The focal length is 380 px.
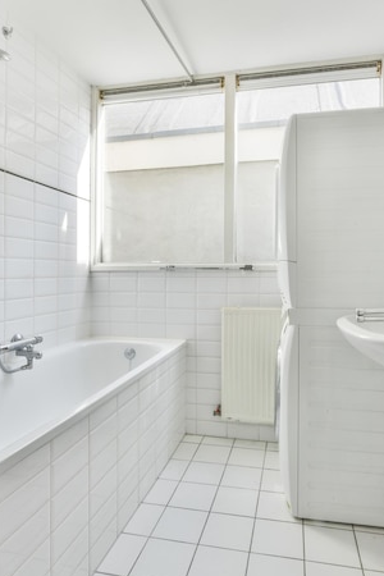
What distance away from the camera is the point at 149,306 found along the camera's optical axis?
2626mm

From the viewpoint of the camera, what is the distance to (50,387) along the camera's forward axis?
7.55 feet

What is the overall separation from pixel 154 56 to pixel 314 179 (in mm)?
1451

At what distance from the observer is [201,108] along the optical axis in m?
2.56

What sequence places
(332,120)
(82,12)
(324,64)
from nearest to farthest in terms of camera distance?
(332,120), (82,12), (324,64)

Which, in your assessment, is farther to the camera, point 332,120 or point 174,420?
point 174,420

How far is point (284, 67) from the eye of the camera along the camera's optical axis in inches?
91.5

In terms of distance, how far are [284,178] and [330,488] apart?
1.33m

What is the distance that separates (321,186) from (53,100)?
5.72ft

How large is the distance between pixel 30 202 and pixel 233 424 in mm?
1824

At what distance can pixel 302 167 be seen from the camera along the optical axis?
5.08ft

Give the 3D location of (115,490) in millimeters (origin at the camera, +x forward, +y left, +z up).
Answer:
(1605, 298, -803)

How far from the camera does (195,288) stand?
252 cm

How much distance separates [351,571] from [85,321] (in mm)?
2015

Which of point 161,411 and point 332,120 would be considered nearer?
point 332,120

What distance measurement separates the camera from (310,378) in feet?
5.29

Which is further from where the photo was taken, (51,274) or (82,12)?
(51,274)

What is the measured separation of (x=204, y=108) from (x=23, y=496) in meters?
2.40

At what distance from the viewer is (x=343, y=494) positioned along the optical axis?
1.62 metres

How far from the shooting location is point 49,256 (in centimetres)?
233

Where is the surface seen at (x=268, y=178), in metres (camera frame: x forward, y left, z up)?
(2.46, -0.52, 0.74)

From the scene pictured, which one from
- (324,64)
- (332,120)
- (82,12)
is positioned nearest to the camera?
(332,120)

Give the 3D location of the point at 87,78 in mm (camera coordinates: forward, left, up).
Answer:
(2586, 728, 1472)
